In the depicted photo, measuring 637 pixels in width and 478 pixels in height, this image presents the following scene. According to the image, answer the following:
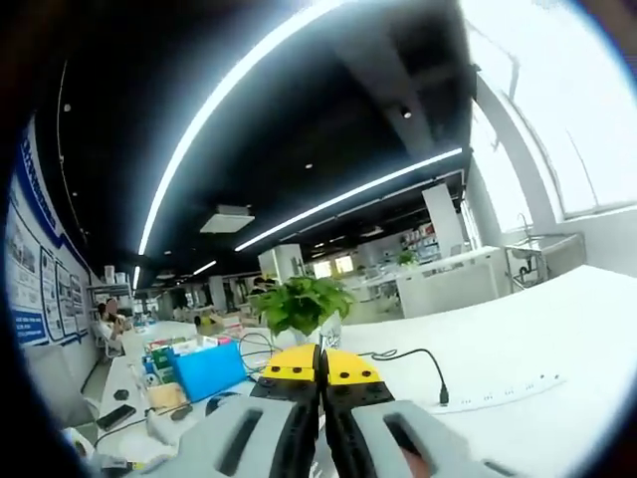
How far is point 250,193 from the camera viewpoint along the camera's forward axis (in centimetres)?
335.9

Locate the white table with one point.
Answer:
(518, 349)

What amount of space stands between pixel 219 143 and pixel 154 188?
134.5 cm

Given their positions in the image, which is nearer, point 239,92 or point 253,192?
point 239,92

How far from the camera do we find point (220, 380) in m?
0.472

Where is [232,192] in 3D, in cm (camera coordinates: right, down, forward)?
(-163.2, -87.9, 316.2)

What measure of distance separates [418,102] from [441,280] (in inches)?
93.90

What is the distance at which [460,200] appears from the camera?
5181 mm

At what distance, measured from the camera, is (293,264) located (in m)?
5.025

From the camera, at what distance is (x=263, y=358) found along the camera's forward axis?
0.781 meters

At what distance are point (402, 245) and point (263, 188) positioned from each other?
3450 mm

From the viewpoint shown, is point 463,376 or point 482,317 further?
point 482,317

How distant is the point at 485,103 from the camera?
5.009ft

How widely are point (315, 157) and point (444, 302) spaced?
2694 mm

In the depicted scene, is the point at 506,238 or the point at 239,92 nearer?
the point at 239,92

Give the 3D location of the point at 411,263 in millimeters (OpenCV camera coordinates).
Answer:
(1377, 303, 3422)

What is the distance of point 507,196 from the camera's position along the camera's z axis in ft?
7.246

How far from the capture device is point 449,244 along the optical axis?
4.390 m
